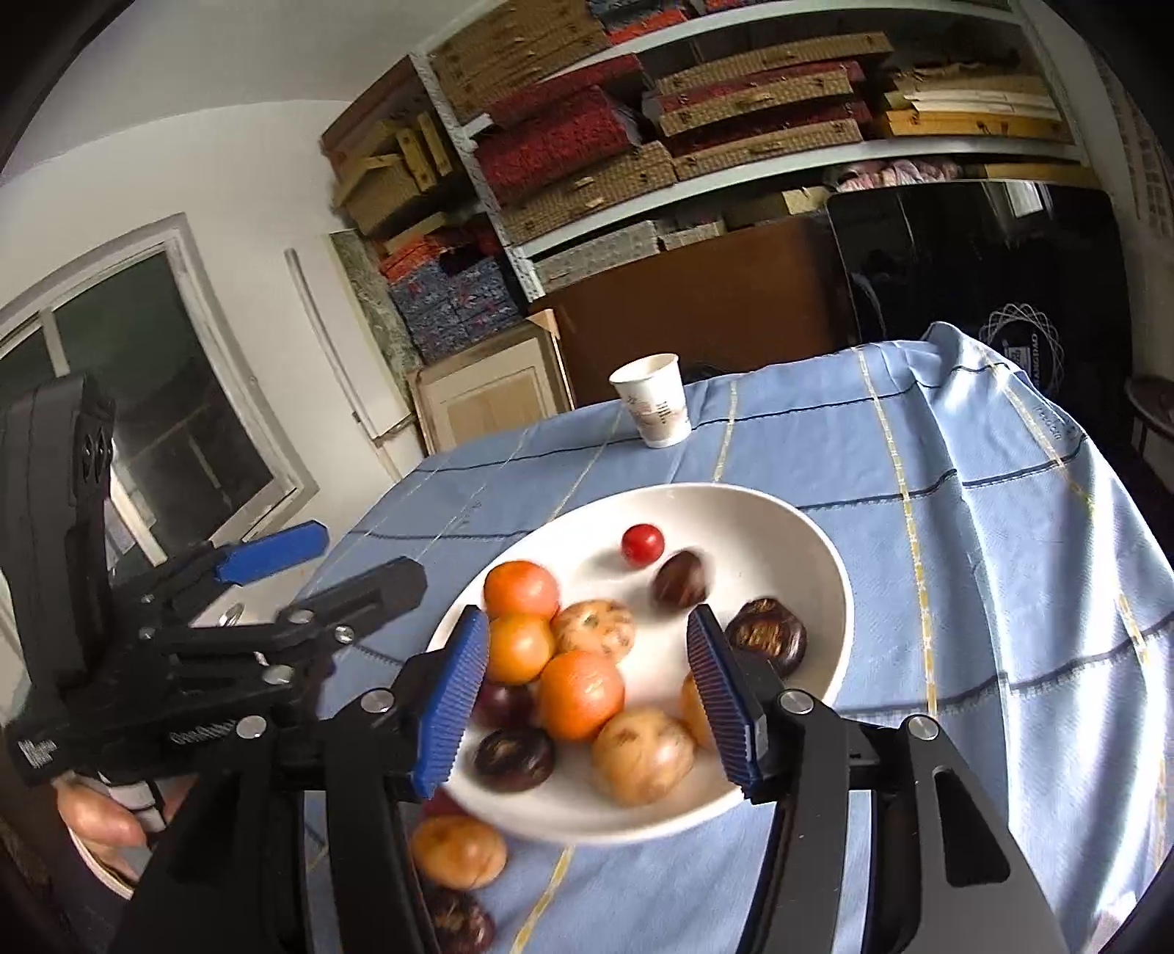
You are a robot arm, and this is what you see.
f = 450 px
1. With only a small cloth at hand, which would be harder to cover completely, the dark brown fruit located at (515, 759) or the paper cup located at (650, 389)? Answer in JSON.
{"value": "the paper cup"}
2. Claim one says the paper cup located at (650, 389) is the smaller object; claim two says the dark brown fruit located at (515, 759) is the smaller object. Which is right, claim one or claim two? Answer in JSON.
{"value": "claim two"}
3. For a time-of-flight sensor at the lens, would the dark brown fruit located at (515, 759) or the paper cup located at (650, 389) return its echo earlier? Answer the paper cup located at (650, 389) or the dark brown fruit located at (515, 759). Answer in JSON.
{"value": "the dark brown fruit"}
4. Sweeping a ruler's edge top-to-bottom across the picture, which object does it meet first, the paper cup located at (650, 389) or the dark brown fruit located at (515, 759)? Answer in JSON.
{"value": "the paper cup"}
